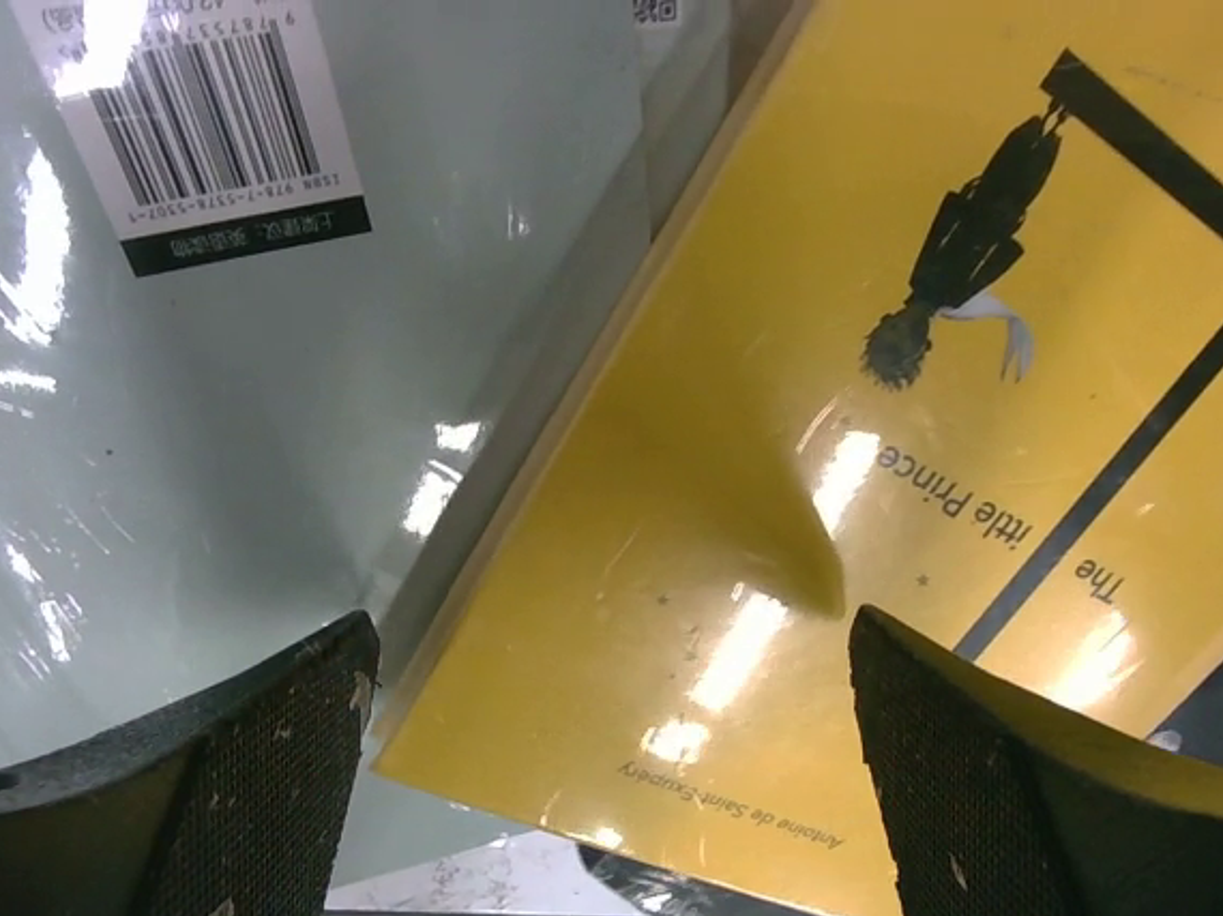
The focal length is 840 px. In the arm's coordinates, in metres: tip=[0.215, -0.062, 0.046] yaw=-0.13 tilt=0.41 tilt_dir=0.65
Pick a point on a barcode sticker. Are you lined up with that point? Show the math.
Barcode sticker: at (198, 106)
Spot straight below the gripper: (606, 618)
Gap right in the image ≈ -0.048 m
Gap up in the image ≈ 0.083 m
Image right, in the arm's axes = (cos(yaw), sin(yaw)) = (cos(-0.13), sin(-0.13)) = (0.992, -0.130)
Image up, in the arm's axes = (-sin(yaw), cos(yaw)) = (0.130, 0.992)
Move = gap right · image right + gap up · image up = -0.048 · (0.992, -0.130) + 0.083 · (0.130, 0.992) = (-0.037, 0.089) m
New position = tip + move = (0.215, -0.062) + (-0.037, 0.089) = (0.178, 0.027) m
Length of the move = √((-0.037)² + 0.089²) = 0.096 m
Lined up (within 0.02 m)? 0.096 ≥ 0.02, so no
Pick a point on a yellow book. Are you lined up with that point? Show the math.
Yellow book: at (945, 370)
Spot straight below the gripper: (606, 618)
Gap right in the image ≈ 0.057 m
Gap up in the image ≈ 0.043 m
Image right, in the arm's axes = (cos(yaw), sin(yaw)) = (cos(-0.13), sin(-0.13)) = (0.992, -0.130)
Image up, in the arm's axes = (-sin(yaw), cos(yaw)) = (0.130, 0.992)
Move = gap right · image right + gap up · image up = 0.057 · (0.992, -0.130) + 0.043 · (0.130, 0.992) = (0.062, 0.035) m
New position = tip + move = (0.215, -0.062) + (0.062, 0.035) = (0.277, -0.027) m
Length of the move = √(0.062² + 0.035²) = 0.071 m
Lined up (within 0.02 m)? 0.071 ≥ 0.02, so no
